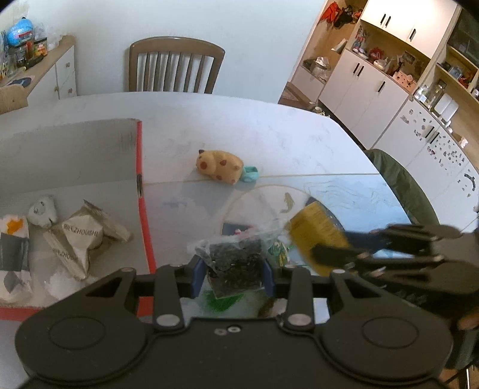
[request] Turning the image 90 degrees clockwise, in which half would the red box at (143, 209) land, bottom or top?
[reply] top
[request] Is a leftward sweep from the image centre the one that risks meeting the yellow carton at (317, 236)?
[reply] no
